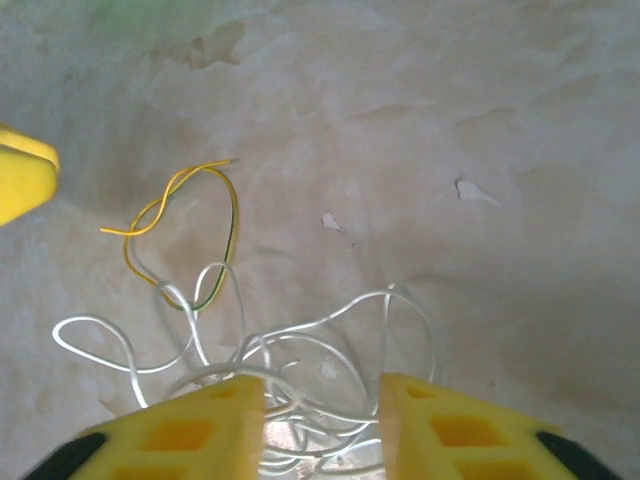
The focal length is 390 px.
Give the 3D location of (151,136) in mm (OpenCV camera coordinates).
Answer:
(-95, -61, 220)

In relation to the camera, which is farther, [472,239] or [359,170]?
[359,170]

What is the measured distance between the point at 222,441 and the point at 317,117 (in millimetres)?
136

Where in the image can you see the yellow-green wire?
[236, 220]

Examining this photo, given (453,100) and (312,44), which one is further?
(312,44)

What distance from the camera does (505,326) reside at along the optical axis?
116 mm

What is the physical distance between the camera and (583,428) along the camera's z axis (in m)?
0.102

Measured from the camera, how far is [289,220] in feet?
0.531

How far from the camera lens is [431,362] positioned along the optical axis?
124 mm

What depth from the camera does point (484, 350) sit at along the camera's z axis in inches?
4.62

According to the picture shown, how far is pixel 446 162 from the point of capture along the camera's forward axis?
0.136 m

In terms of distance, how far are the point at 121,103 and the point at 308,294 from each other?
18.5 cm

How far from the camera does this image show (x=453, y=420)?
0.071m

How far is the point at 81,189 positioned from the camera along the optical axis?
0.797ft

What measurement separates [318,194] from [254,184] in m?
0.034

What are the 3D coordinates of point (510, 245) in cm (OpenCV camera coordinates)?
(5.8, 0.0, 12.0)

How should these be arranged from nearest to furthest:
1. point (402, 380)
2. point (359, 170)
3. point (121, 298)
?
point (402, 380) < point (359, 170) < point (121, 298)

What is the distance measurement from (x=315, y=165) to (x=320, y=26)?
68 millimetres
